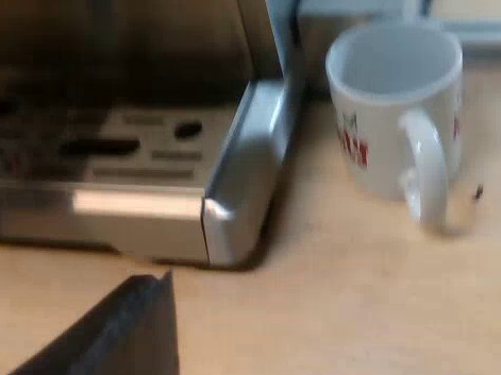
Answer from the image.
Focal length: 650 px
- What's the grasp width for the white mug? Use a full sentence.
- The width of the white mug is 7.5 cm.
- Need to know how long the white mug is before moving on. Use a full sentence.
- The estimated length of the white mug is 11.3 cm.
- Give me the depth of the white mug. Use a full sentence.
- The white mug sits 42.9 cm from the camera.
